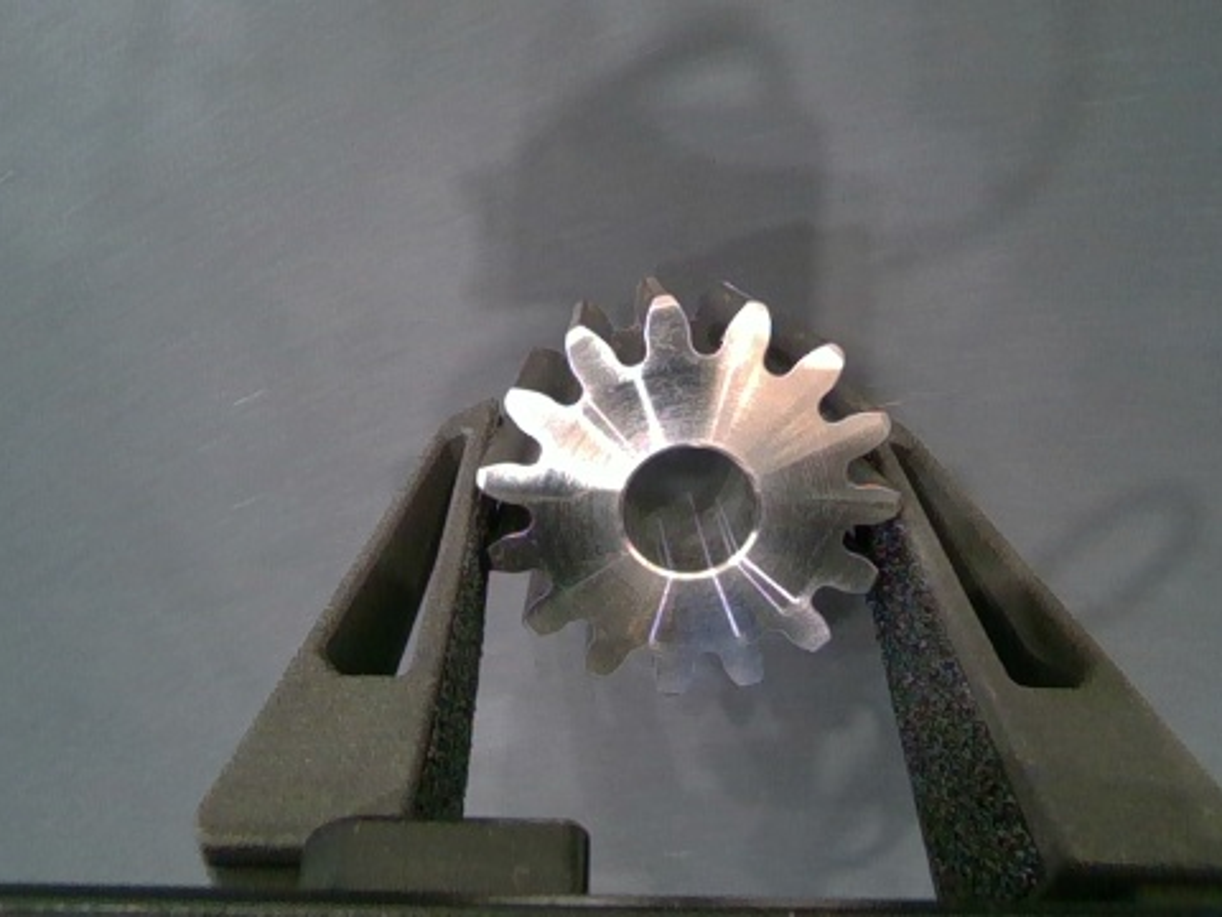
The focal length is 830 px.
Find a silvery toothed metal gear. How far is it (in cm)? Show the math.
Location: (693, 500)
Opposite edges: (634, 648), (753, 301)
Size in the image = sqrt((753 - 634)**2 + (648 - 301)**2) = 367 px
Physical size ~ 4.4 cm
Distance = focal length * physical size / size in the image = 830 * 4.4 / 367 = 10.0 cm
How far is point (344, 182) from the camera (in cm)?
14.3
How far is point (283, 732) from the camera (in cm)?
7.0
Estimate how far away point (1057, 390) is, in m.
0.15
